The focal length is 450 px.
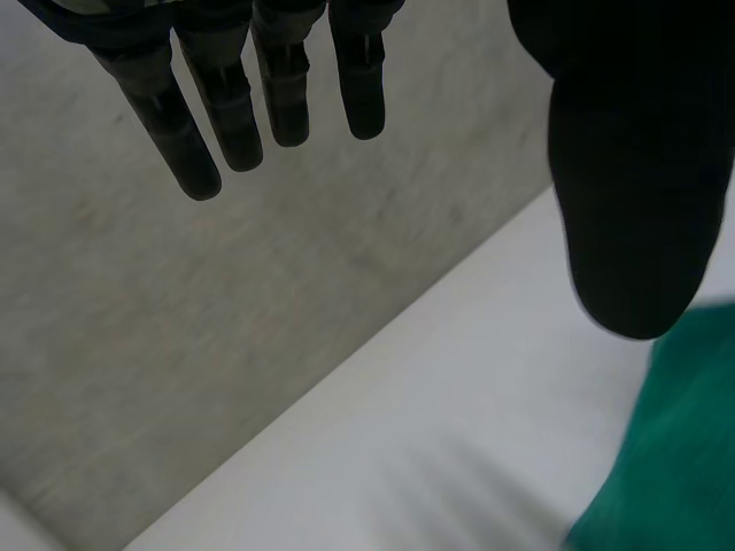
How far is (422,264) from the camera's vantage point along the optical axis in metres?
0.773

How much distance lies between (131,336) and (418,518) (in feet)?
1.667

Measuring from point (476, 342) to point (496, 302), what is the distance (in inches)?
3.00

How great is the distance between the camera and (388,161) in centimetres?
75.1

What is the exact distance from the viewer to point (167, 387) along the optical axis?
0.663 metres

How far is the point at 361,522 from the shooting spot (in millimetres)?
354

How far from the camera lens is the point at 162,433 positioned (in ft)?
2.176

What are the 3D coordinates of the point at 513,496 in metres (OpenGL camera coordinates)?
(0.092, -0.138, -0.285)

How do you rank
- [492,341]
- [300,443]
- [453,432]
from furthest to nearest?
1. [300,443]
2. [492,341]
3. [453,432]

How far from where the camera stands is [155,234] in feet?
2.141

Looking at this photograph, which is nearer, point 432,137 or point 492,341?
point 492,341

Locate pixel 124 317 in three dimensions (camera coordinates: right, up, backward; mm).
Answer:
(-351, -55, -644)

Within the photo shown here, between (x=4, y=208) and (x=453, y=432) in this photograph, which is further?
(x=4, y=208)

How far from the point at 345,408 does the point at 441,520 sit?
269 millimetres

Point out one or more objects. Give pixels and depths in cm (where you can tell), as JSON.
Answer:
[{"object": "desk", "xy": [402, 436], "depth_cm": 42.3}, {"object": "green cloth", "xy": [672, 460]}]

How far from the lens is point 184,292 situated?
0.666 meters

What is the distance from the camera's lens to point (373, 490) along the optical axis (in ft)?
1.242

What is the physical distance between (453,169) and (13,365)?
72.4 cm
